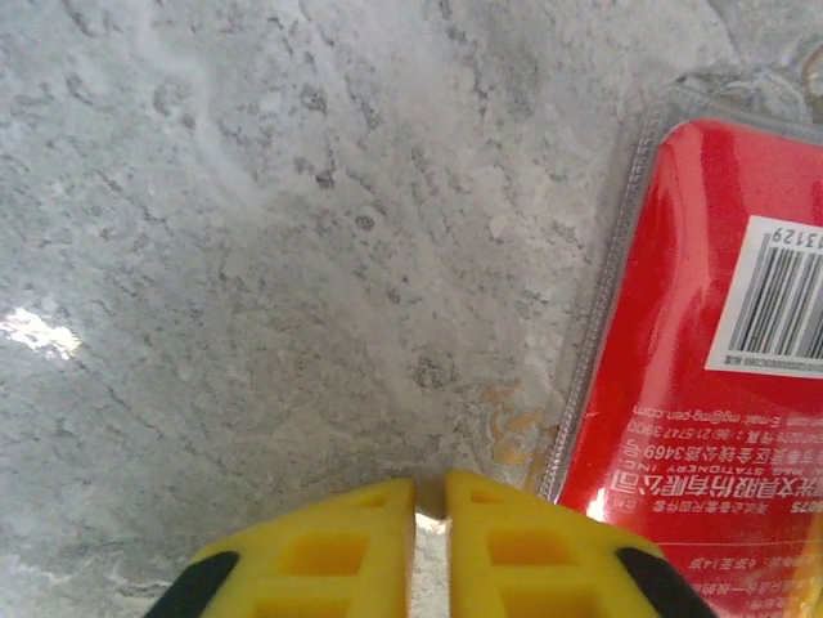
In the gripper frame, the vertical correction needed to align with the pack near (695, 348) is 29 mm up.
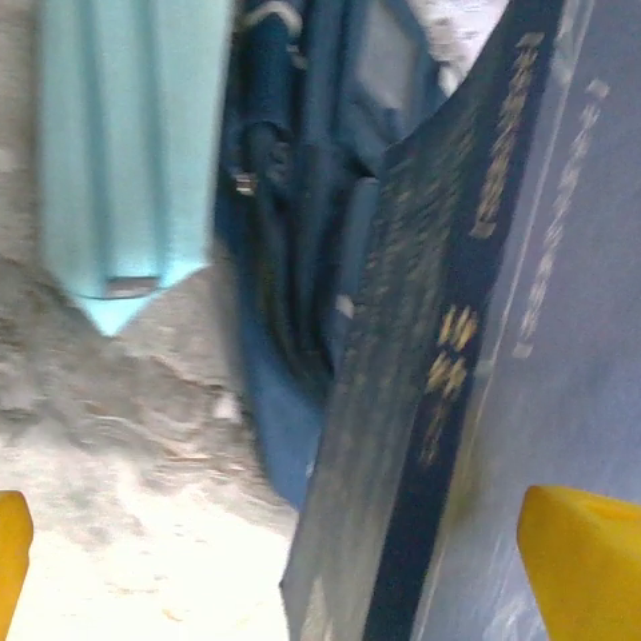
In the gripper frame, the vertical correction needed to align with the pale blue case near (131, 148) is 42 mm up.
